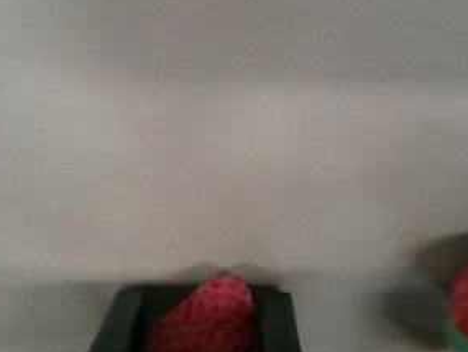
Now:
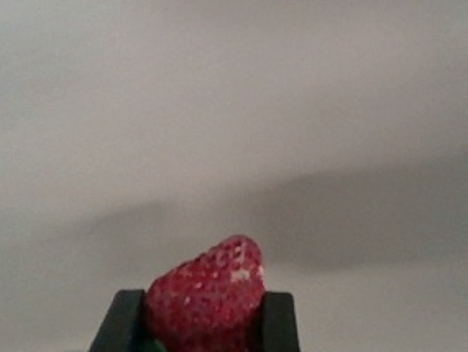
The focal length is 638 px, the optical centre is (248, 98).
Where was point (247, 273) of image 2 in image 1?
moved
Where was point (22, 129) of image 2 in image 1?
out of view
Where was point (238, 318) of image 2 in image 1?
moved
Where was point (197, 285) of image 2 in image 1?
moved
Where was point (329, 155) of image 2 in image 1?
out of view
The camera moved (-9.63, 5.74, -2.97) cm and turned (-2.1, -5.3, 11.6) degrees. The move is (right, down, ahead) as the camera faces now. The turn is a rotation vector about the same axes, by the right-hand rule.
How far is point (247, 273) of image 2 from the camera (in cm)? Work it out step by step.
Same point in image 1: it moved, so can't triangulate
Estimated depth ≈ 14.9 cm
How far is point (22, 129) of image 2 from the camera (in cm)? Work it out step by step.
Same point in image 1: out of view, so can't triangulate
Estimated depth ≈ 19.6 cm
